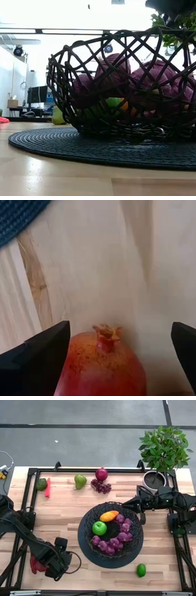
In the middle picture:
You're trying to reach the pomegranate seen at (x=102, y=363). Move left or right?
=> Left
